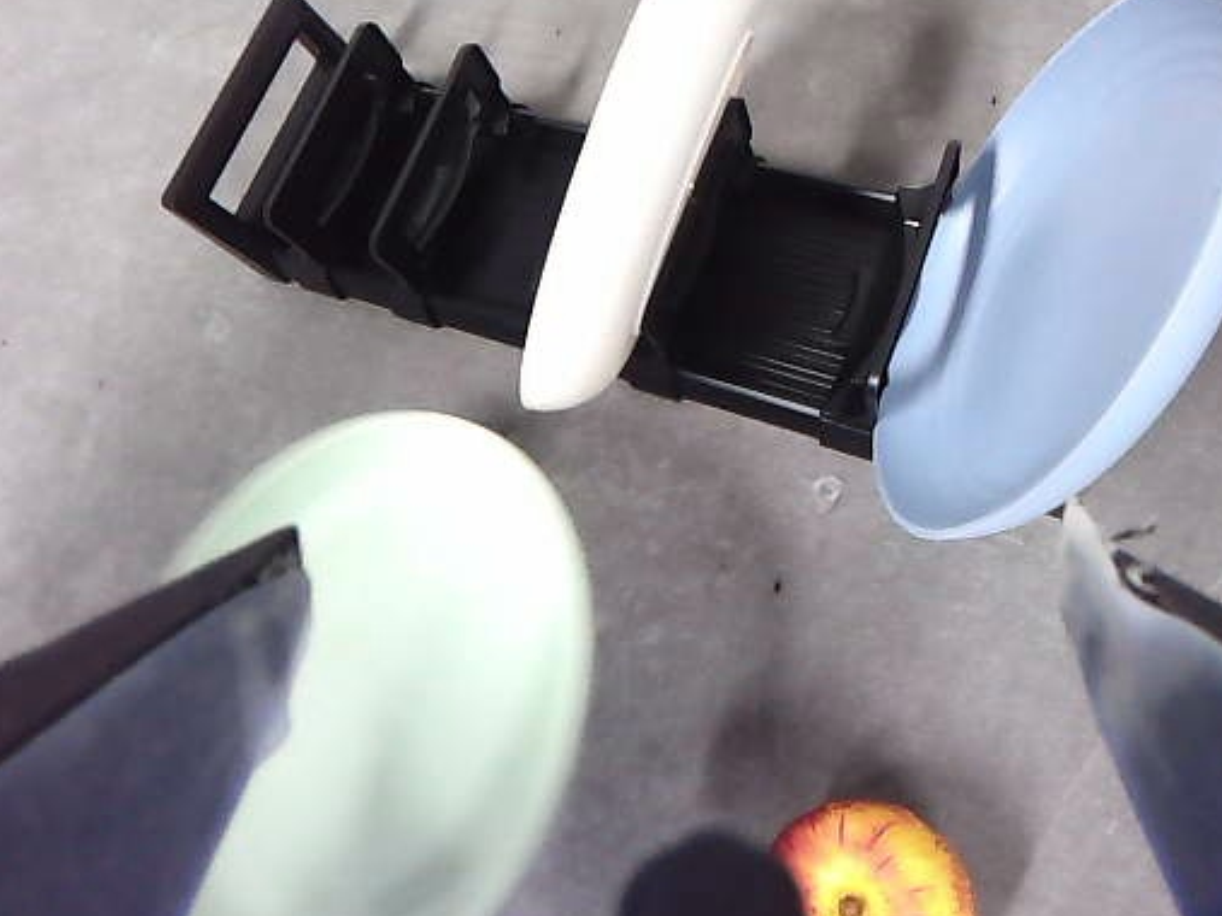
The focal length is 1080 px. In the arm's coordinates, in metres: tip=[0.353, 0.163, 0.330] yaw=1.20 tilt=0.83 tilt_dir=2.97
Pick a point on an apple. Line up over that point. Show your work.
Apple: pixel (866, 864)
Where the gripper would land: (861, 762)
Offset right in the picture ≈ 0.003 m
Offset up in the picture ≈ -0.034 m
Picture right, in the arm's axes = (cos(yaw), sin(yaw)) = (cos(1.20), sin(1.20)) = (0.362, 0.932)
Picture up, in the arm's axes = (-sin(yaw), cos(yaw)) = (-0.932, 0.362)
Move = offset right · picture right + offset up · picture up = 0.003 · (0.362, 0.932) + (-0.034) · (-0.932, 0.362) = (0.033, -0.010) m
Goal = tip + move = (0.353, 0.163) + (0.033, -0.010) = (0.386, 0.153) m
Distance to move = √(0.033² + (-0.010)²) = 0.034 m
Lined up to begin with (within 0.02 m)? 0.034 ≥ 0.02, so no
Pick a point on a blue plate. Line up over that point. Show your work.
Blue plate: pixel (1088, 261)
Where the gripper would land: (861, 762)
Offset right in the picture ≈ 0.090 m
Offset up in the picture ≈ 0.152 m
Picture right, in the arm's axes = (cos(yaw), sin(yaw)) = (cos(1.20), sin(1.20)) = (0.362, 0.932)
Picture up, in the arm's axes = (-sin(yaw), cos(yaw)) = (-0.932, 0.362)
Move = offset right · picture right + offset up · picture up = 0.090 · (0.362, 0.932) + 0.152 · (-0.932, 0.362) = (-0.109, 0.139) m
Goal = tip + move = (0.353, 0.163) + (-0.109, 0.139) = (0.244, 0.302) m
Distance to move = √((-0.109)² + 0.139²) = 0.177 m
Lined up to begin with (within 0.02 m)? 0.177 ≥ 0.02, so no
